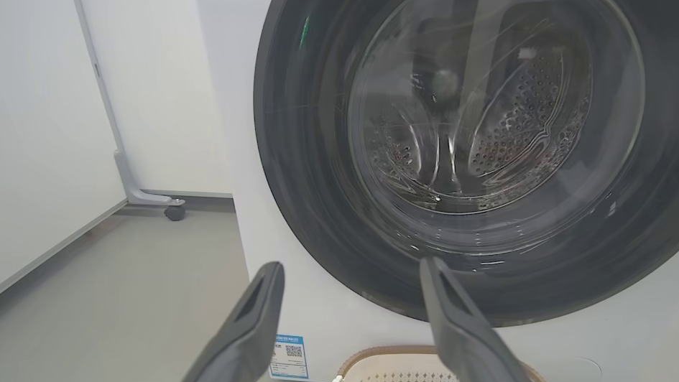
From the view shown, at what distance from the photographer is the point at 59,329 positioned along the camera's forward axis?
28.67 inches

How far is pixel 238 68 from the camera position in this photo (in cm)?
37.5

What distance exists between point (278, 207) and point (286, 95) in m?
0.124

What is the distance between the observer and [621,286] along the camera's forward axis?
1.209ft

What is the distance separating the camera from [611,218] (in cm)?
36.4

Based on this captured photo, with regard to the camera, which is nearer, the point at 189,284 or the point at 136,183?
the point at 189,284

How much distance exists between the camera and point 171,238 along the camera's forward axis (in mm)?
1083

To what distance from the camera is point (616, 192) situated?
1.179 feet

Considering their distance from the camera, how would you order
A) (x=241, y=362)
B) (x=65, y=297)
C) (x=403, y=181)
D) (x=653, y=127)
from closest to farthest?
(x=241, y=362) < (x=653, y=127) < (x=403, y=181) < (x=65, y=297)

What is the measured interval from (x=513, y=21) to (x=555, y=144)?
15.3 cm

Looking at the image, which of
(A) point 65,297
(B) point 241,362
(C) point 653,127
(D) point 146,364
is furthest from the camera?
(A) point 65,297

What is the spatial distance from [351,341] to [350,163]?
27.8cm

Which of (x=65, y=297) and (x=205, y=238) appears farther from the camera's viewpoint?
(x=205, y=238)

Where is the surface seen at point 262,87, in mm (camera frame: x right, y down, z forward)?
(-75, -102, 361)

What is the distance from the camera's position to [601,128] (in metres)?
0.379

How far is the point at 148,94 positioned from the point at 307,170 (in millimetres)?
898

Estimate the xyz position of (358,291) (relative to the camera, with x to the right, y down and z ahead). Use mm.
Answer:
(24, 127, 437)

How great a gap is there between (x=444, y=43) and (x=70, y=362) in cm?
83.9

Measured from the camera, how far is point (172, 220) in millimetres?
1194

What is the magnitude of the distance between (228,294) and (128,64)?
0.725 meters

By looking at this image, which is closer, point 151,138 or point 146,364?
point 146,364

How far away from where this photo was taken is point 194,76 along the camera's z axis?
103.4 cm

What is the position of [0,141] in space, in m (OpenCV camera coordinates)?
(-0.749, -0.110, 0.779)
